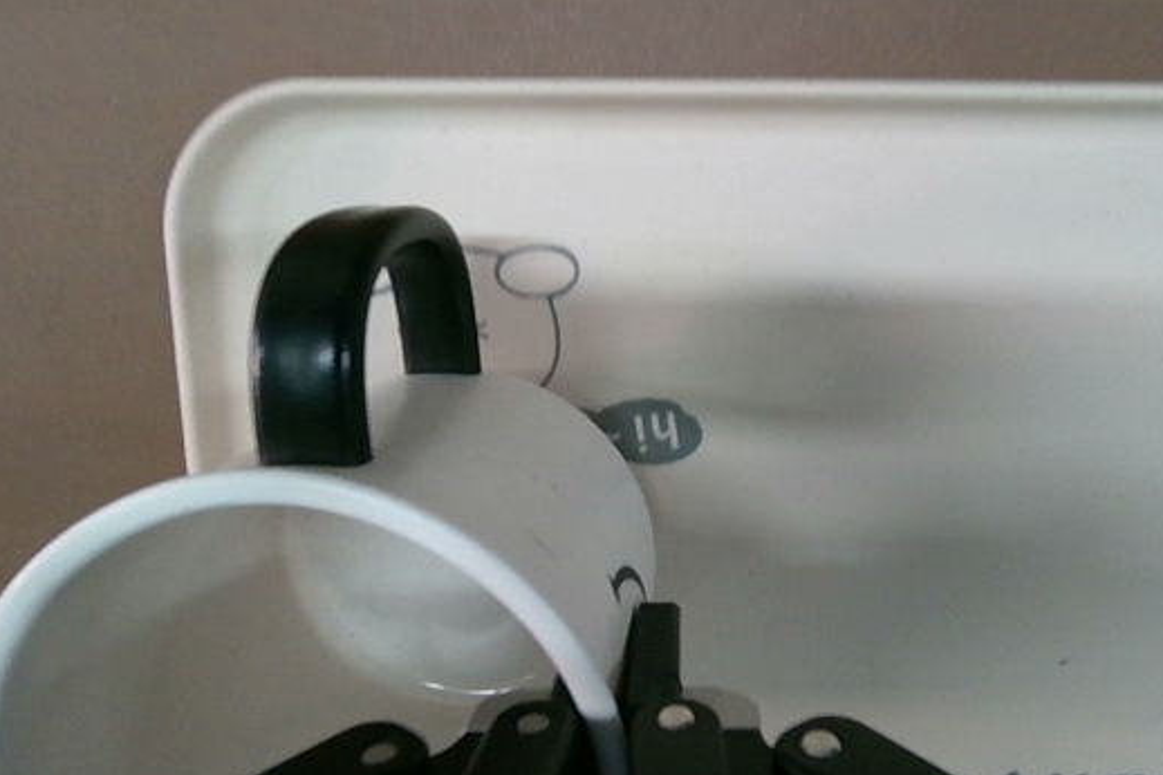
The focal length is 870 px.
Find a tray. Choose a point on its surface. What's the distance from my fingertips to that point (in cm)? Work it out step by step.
Where the fingertips would meet: pixel (629, 656), depth ≈ 16.4 cm
Tray: pixel (993, 386), depth ≈ 20.1 cm
Forward = object depth - fingertip depth = 20.1 - 16.4 = 3.7 cm
Right of the fingertips ≈ 8.2 cm
Down from the fingertips ≈ -4.9 cm
Distance = √(forward² + right² + down²) = √(3.7² + 8.2² + (-4.9)²) = 10.2 cm
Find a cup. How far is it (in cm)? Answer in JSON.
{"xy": [366, 585], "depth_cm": 19.2}
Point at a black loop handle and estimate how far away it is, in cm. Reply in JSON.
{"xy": [310, 316], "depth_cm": 12.1}
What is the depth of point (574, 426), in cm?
17.6
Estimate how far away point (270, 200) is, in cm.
19.8
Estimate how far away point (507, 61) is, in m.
0.194
